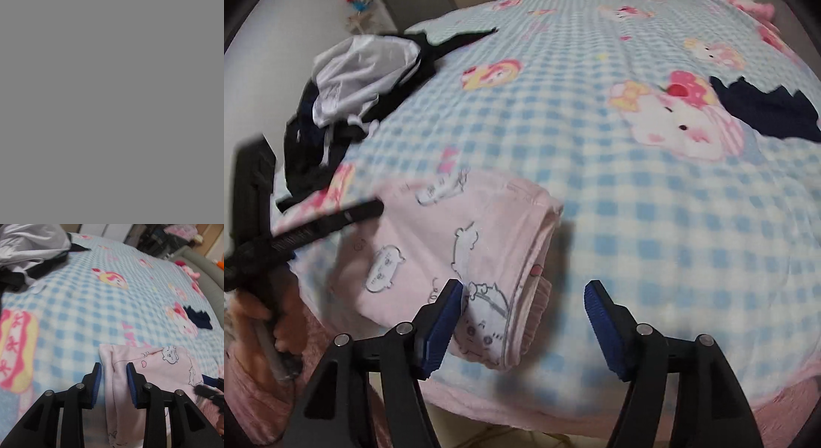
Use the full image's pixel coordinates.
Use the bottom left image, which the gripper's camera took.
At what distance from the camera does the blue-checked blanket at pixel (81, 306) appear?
Estimated at 0.181 metres.
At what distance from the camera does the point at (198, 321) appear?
Estimated at 0.395 metres.
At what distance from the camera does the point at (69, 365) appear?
Estimated at 0.121 metres.
